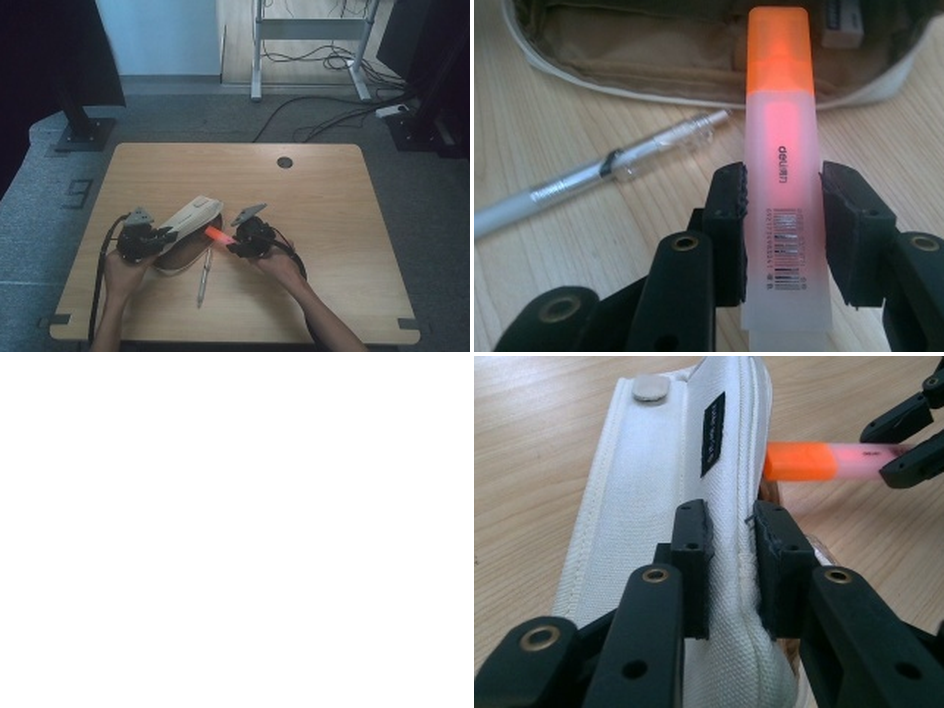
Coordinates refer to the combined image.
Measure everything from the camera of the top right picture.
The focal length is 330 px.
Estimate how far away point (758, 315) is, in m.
0.08
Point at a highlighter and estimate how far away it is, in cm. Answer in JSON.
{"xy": [780, 171], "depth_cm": 8.5}
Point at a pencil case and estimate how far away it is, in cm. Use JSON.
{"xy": [662, 58], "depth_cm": 17.0}
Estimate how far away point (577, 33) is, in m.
0.18
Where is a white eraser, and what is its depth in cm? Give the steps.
Location: (843, 24)
Edges: (825, 18), (861, 18)
Size in the image = 861 - 825 = 36 px
Physical size: about 1.7 cm
Depth = focal length * physical size / size in the image = 330 * 1.7 / 36 = 15.6 cm
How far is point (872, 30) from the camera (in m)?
0.16
